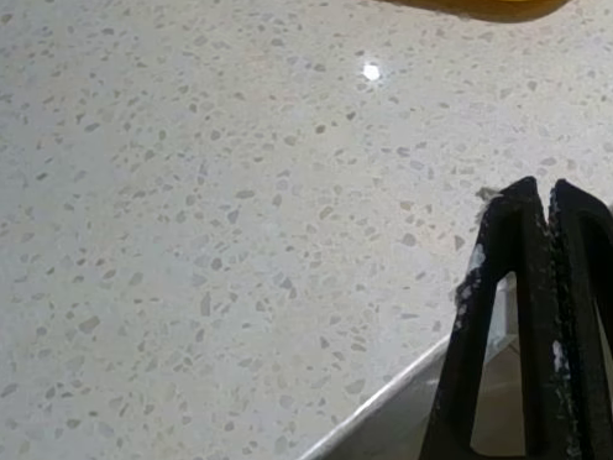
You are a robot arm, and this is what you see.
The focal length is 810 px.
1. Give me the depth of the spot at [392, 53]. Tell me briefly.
Roughly 28.2 centimeters.
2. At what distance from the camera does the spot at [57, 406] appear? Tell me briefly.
Close to 23.3 centimeters.
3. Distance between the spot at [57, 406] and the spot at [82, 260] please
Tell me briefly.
Roughly 4.6 centimeters in a straight line.
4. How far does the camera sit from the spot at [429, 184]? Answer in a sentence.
It's 25.0 centimeters away.
